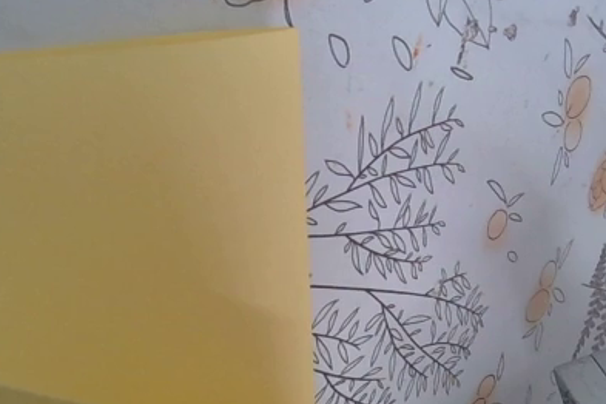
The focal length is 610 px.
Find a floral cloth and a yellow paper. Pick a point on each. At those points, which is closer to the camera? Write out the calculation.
Floral cloth: pixel (571, 116), depth: about 16.1 cm
Yellow paper: pixel (77, 216), depth: about 7.3 cm
Depths: 7.3 < 16.1
Answer: yellow paper
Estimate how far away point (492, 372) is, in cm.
17.8
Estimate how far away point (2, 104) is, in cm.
6.5
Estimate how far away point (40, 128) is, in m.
0.068
